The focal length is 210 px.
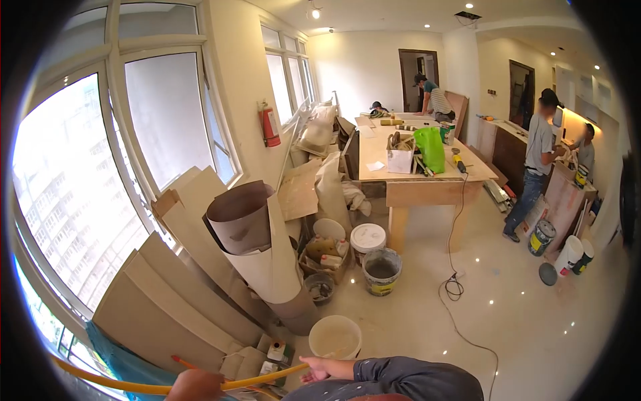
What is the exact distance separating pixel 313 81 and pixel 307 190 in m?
3.455

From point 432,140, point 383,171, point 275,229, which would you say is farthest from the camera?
point 383,171

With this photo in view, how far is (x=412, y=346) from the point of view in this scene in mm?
1061

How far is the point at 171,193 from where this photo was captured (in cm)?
86.6

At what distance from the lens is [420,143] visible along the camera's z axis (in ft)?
4.567

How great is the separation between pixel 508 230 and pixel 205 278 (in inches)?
108.02

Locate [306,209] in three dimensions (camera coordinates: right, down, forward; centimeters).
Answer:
(-15.1, 5.7, 166.9)

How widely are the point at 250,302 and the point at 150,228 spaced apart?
85.7cm

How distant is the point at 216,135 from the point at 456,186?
6.117 ft

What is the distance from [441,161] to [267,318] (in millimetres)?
1883

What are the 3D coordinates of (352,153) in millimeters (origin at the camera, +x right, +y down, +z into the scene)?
(359, -632, 2608)

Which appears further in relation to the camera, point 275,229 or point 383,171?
point 383,171

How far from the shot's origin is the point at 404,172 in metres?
1.442

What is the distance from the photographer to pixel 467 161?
1.317 meters

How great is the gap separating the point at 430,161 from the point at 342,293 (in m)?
1.256

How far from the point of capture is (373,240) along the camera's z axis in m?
1.602

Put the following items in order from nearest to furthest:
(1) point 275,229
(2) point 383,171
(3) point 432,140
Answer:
(1) point 275,229 → (3) point 432,140 → (2) point 383,171

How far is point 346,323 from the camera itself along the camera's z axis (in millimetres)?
996

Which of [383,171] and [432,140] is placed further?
[383,171]

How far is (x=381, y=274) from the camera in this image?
1.522 meters

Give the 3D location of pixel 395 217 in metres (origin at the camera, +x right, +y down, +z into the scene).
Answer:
(0.536, 0.112, 1.497)

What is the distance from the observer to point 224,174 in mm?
1563
